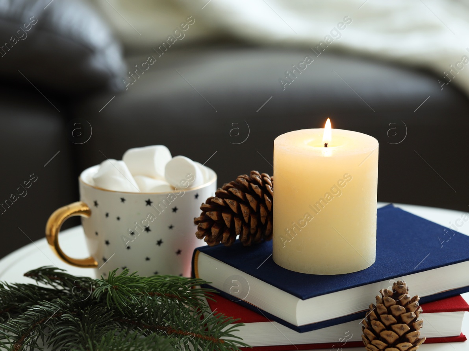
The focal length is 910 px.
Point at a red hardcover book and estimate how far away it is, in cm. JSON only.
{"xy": [340, 333], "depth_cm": 64.7}
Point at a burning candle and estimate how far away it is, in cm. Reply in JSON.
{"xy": [324, 201], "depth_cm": 63.0}
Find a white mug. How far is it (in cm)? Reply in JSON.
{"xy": [135, 227], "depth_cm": 72.0}
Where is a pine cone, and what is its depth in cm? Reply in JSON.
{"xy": [393, 325], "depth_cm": 60.8}
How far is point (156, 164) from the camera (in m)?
0.77
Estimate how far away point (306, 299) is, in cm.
60.9
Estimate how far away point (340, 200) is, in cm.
63.3
